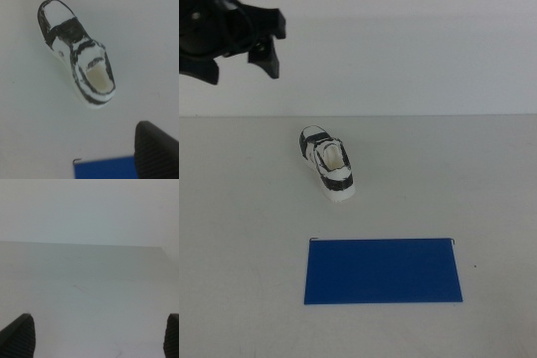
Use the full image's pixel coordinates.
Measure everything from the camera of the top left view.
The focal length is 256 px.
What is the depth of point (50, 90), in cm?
36.2
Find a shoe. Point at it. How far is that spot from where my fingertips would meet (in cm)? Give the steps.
Where the fingertips would meet: pixel (71, 140), depth ≈ 11.9 cm
Shoe: pixel (77, 54), depth ≈ 30.8 cm
Ahead = object depth − fingertip depth = 30.8 − 11.9 = 18.9 cm
Right of the fingertips ≈ 1.3 cm
Down from the fingertips ≈ -5.7 cm
Total distance = √(ahead² + right² + down²) = √(18.9² + 1.3² + (-5.7)²) = 19.8 cm
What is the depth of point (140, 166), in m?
0.11
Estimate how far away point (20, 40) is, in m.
0.37
